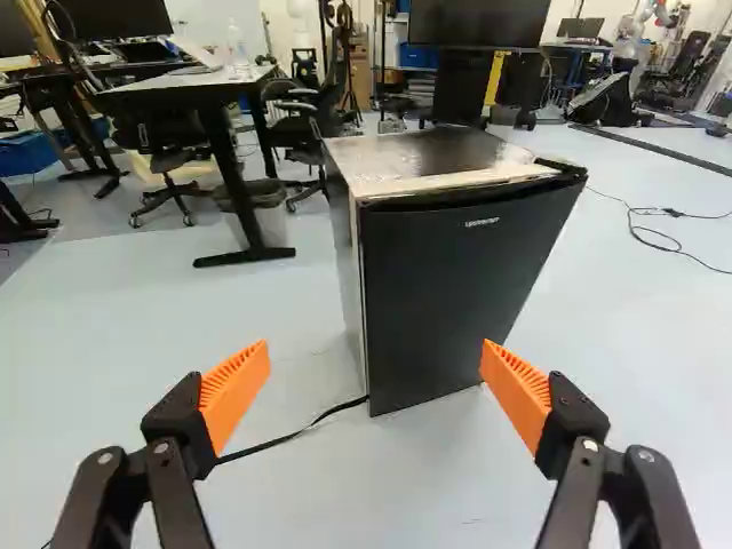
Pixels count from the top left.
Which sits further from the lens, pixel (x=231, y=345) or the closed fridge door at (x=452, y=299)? Pixel (x=231, y=345).
